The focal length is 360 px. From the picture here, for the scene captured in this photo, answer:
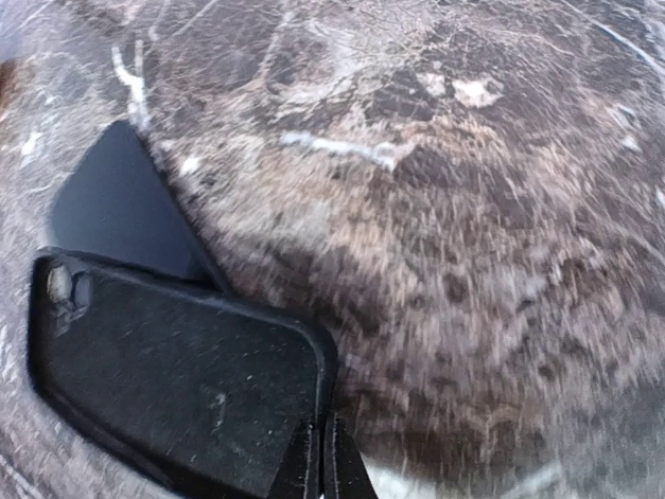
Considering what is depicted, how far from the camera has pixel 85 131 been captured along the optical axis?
6.29 inches

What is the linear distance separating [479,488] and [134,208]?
164mm

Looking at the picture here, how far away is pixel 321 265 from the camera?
11.5 cm

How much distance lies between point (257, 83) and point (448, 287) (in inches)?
4.03

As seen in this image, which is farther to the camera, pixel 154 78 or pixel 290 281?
pixel 154 78

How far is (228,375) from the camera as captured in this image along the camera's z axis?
0.338 ft

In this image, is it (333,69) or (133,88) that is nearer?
(333,69)

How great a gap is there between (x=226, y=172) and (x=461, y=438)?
122 mm

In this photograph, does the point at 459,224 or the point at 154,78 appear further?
the point at 154,78

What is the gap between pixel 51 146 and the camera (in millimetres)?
170

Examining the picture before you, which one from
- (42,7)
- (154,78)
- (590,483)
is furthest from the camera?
(42,7)

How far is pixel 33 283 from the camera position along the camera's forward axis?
0.13 metres

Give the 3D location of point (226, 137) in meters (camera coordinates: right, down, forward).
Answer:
(-0.040, -0.043, 0.131)

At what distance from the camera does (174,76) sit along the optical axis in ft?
0.47

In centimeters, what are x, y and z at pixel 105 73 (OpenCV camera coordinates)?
(-12.8, -10.0, 16.1)

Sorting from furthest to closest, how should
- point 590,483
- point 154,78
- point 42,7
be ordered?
1. point 42,7
2. point 154,78
3. point 590,483

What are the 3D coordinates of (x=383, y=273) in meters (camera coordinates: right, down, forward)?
(0.015, 0.007, 0.110)

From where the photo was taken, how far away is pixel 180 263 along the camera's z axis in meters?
0.12

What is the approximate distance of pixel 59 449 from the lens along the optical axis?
14.8cm

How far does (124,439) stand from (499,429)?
5.30 inches

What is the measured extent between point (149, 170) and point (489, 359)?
14.3 cm

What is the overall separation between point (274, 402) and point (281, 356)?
0.56 inches

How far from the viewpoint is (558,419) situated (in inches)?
3.52
